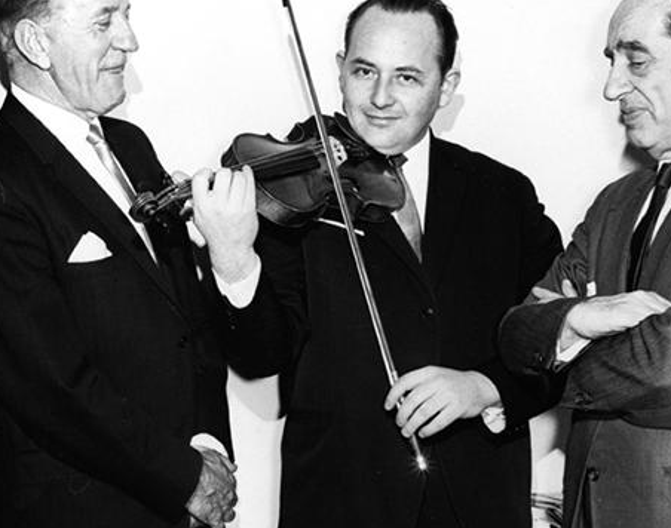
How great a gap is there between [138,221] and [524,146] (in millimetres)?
1411

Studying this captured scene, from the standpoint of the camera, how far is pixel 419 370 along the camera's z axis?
2670 mm

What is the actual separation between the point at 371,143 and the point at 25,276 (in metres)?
0.88

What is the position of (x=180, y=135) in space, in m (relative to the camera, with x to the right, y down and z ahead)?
(-0.40, -0.33, 3.37)

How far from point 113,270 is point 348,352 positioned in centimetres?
56

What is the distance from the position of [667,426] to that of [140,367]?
101cm

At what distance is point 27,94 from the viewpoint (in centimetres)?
263

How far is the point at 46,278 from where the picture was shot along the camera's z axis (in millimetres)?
2445

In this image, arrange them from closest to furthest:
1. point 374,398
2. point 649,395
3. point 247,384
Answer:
point 649,395
point 374,398
point 247,384

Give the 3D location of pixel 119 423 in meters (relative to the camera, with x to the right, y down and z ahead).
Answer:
(-0.39, 0.29, 2.39)

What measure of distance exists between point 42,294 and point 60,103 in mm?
447

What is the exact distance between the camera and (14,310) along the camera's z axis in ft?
7.85

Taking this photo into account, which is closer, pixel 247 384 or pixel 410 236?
pixel 410 236

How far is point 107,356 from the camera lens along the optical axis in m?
2.53

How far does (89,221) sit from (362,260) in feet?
1.98

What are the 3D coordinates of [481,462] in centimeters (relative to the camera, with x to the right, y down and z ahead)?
(31, 43, 279)

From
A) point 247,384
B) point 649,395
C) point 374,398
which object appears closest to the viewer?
point 649,395

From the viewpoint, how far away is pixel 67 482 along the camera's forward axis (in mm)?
2447

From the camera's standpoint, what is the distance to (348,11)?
11.3ft

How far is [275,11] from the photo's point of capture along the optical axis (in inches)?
134

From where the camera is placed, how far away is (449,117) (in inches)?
141

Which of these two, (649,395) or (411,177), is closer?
(649,395)
